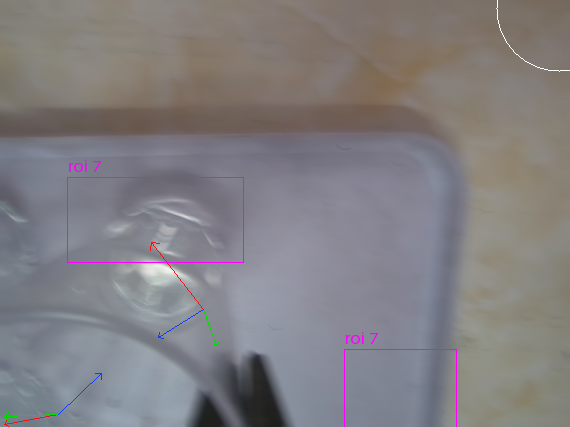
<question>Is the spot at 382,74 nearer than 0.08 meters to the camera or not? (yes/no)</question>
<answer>no</answer>
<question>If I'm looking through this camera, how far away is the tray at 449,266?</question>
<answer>approximately 0.189 meters</answer>
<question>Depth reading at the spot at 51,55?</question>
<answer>approximately 0.129 meters</answer>
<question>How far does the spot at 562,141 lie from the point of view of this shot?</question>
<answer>approximately 0.195 meters</answer>
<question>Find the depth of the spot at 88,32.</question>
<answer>approximately 0.131 meters</answer>
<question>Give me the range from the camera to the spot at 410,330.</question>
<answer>approximately 0.200 meters</answer>
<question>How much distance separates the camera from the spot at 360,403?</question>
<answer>approximately 0.206 meters</answer>
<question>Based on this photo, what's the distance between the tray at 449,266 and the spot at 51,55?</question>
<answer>approximately 0.225 meters</answer>
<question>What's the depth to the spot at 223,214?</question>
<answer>approximately 0.161 meters</answer>
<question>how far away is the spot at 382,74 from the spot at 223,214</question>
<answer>approximately 0.104 meters</answer>
